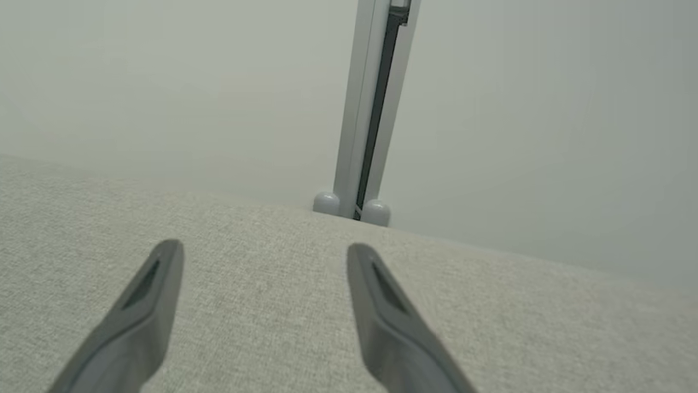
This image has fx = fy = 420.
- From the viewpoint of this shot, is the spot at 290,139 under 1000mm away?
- yes
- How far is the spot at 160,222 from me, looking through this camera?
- Around 259mm.
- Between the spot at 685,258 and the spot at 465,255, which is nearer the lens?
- That would be the spot at 465,255.
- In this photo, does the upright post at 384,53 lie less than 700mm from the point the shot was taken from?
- yes
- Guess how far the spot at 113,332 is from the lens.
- The spot at 113,332 sits about 69mm away.
